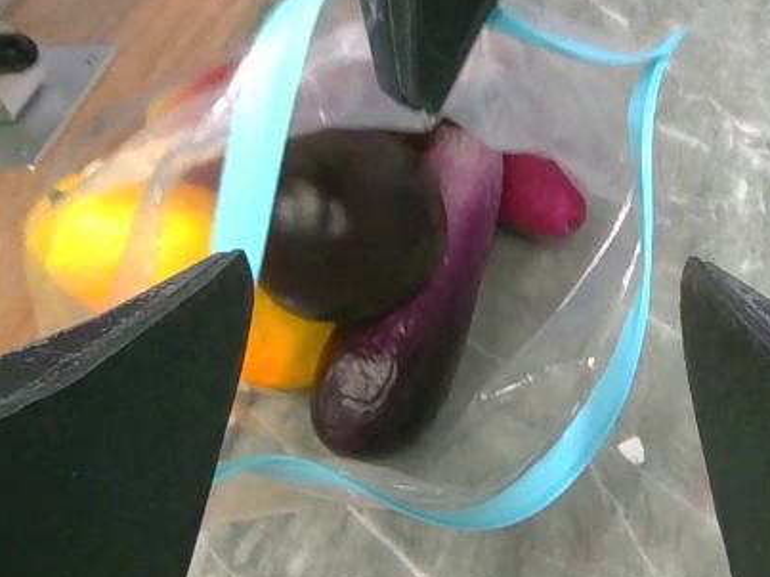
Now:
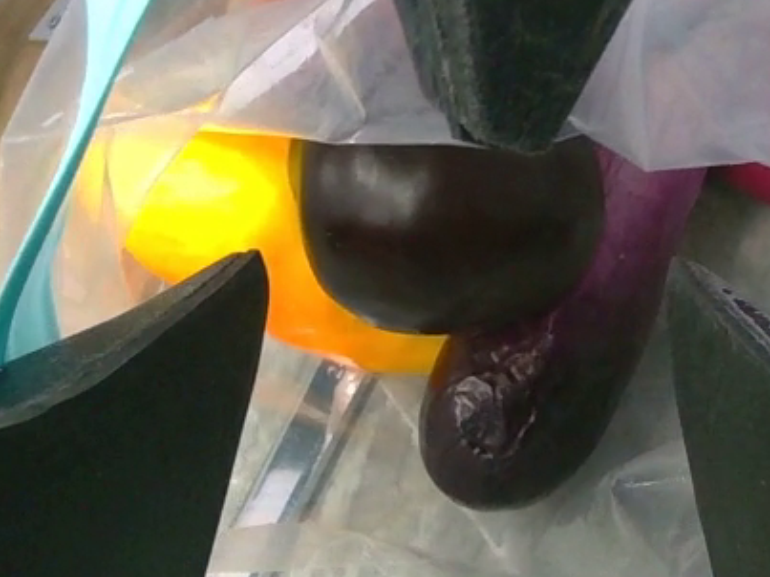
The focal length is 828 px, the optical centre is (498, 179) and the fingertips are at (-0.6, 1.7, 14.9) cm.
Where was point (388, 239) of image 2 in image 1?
[318, 245]
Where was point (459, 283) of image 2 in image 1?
[357, 280]
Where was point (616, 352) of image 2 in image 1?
[448, 330]
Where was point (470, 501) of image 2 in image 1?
[349, 451]
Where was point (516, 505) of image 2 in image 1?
[382, 455]
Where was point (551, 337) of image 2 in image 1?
[404, 322]
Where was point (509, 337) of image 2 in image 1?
[376, 324]
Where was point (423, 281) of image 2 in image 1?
[336, 279]
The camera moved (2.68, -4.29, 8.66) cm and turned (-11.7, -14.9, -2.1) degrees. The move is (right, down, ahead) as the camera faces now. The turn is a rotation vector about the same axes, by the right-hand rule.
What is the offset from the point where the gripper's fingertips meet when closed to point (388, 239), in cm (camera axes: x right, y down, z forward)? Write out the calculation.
In image 1: (318, 245)
Lens distortion: small
With the camera's turn undone = (318, 245) rotated by (11.7, 14.9, 2.1) degrees = (537, 72)
Disparity in y = 72 - 239 = -167 px
Pixels from centre = 72 - 179 = -107 px
Depth = (focal length * move down - pixels from centre * move ahead) / disparity = (828 * (-4.29) - (-107) * 8.66) / (-167) = (-3552.12 - (-926.62)) / (-167) = -2625.5 / (-167) = 15.7 cm
Right of the camera = (x - centre x) * depth / focal length = (388 - 498) * 15.7 / 828 = -2.1 cm
Down from the camera = (y - centre y) * depth / focal length = (239 - 179) * 15.7 / 828 = 1.1 cm
Offset = (right, down, depth) - fingertips = (-2.1, 1.1, 15.7) - (-0.6, 1.7, 14.9) = (-1.5, -0.6, 0.8) cm
Between the fingers? maybe
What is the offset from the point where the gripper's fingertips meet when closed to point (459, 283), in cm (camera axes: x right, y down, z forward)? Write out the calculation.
In image 1: (357, 280)
Lens distortion: small
With the camera's turn undone = (357, 280) rotated by (11.7, 14.9, 2.1) degrees = (574, 108)
Disparity in y = 108 - 283 = -175 px
Pixels from centre = 108 - 179 = -71 px
Depth = (focal length * move down - pixels from centre * move ahead) / disparity = (828 * (-4.29) - (-71) * 8.66) / (-175) = (-3552.12 - (-614.86)) / (-175) = -2937.26 / (-175) = 16.8 cm
Right of the camera = (x - centre x) * depth / focal length = (459 - 498) * 16.8 / 828 = -0.8 cm
Down from the camera = (y - centre y) * depth / focal length = (283 - 179) * 16.8 / 828 = 2.1 cm
Offset = (right, down, depth) - fingertips = (-0.8, 2.1, 16.8) - (-0.6, 1.7, 14.9) = (-0.2, 0.4, 1.9) cm
Between the fingers? maybe
